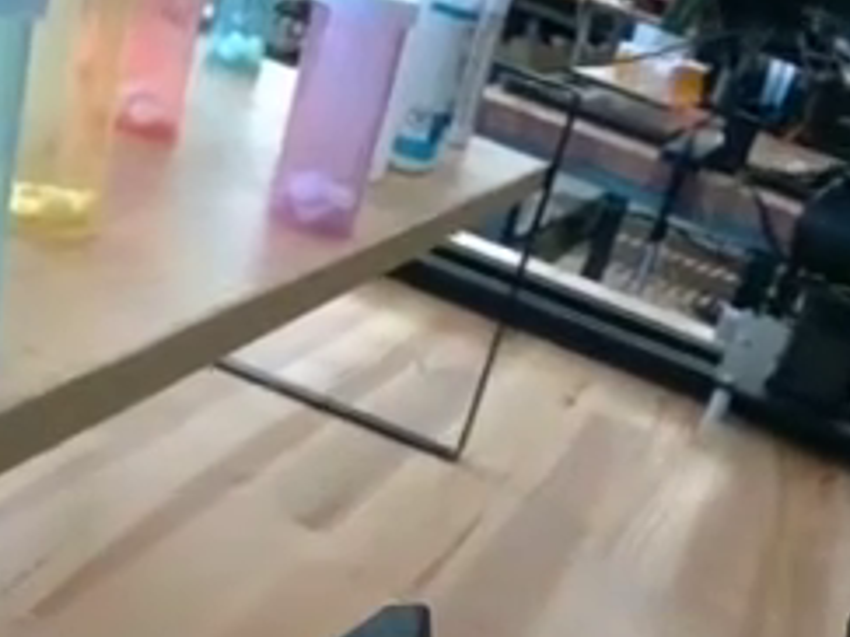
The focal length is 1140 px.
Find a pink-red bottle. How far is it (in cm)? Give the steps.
Position in the image: (358, 8)
Opposite edges: (300, 86), (387, 111)
Apparent size = sqrt((387 - 300)^2 + (111 - 86)^2) = 91 px
Real size ≈ 2.2 cm
Depth = focal length * real size / apparent size = 1140 * 2.2 / 91 = 27.6 cm
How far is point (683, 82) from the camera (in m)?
2.149
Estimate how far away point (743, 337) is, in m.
0.778
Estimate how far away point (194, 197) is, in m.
0.283
